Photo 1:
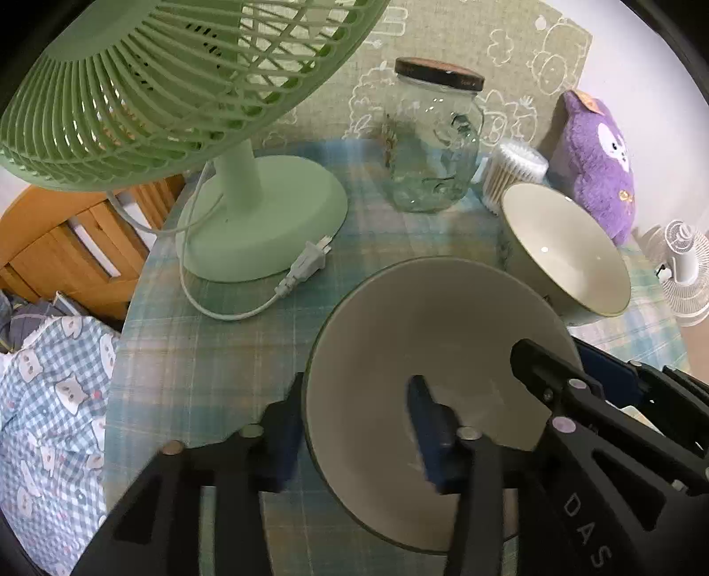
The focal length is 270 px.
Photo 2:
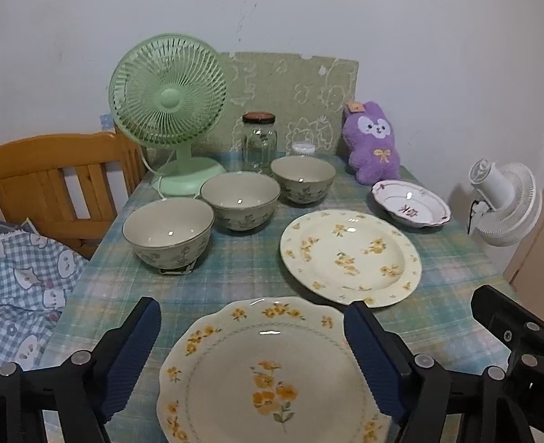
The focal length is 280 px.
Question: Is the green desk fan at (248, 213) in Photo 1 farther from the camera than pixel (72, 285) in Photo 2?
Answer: No

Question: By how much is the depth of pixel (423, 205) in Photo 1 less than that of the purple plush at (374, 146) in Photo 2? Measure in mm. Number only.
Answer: 380

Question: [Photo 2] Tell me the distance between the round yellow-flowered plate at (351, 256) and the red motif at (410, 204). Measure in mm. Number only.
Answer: 249

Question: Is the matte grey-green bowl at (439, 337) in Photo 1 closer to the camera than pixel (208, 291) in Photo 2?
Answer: Yes

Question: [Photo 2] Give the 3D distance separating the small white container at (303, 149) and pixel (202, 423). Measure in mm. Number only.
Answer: 544

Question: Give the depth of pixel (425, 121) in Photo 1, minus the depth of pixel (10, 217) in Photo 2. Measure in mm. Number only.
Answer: -549

